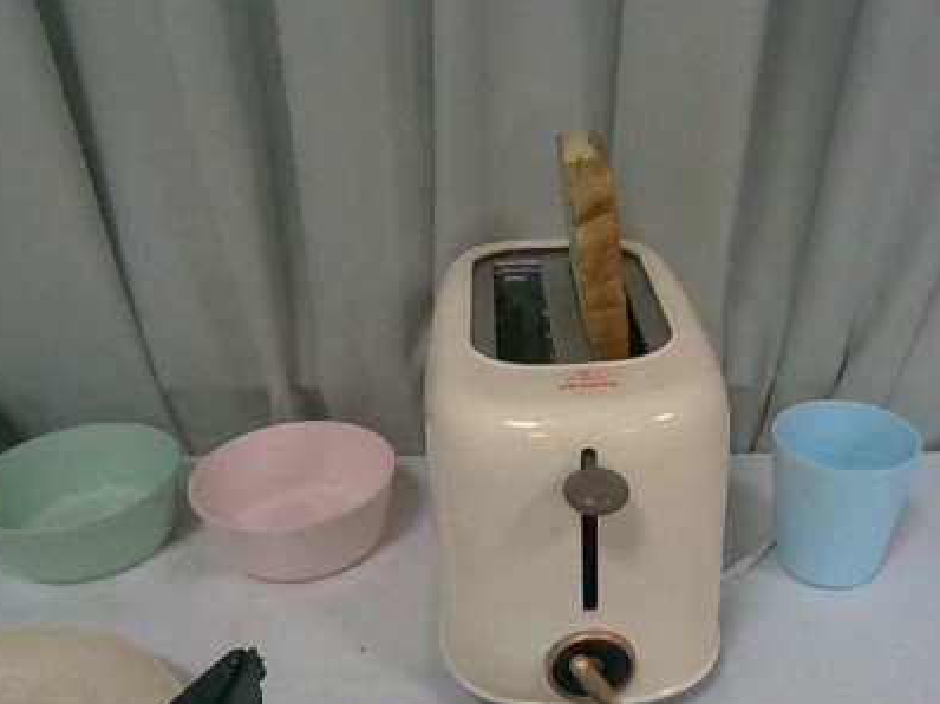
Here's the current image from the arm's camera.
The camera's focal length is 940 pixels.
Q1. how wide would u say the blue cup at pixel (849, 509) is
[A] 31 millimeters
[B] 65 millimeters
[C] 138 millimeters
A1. B

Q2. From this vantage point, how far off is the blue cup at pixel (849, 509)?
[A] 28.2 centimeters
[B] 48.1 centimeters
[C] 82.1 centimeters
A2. B

